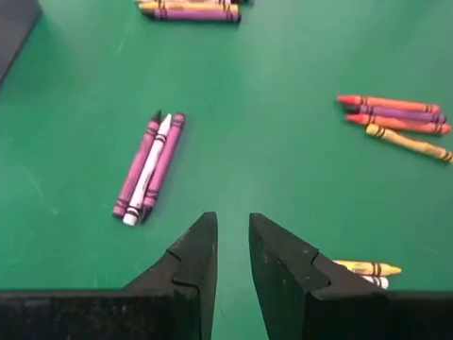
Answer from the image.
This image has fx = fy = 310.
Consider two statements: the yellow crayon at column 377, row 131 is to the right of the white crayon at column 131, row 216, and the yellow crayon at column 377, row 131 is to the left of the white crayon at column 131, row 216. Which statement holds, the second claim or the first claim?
the first claim
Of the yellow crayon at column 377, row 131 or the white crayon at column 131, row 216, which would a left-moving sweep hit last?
the white crayon
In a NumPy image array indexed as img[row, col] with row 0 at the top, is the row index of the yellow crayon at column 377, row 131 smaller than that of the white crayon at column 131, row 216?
yes
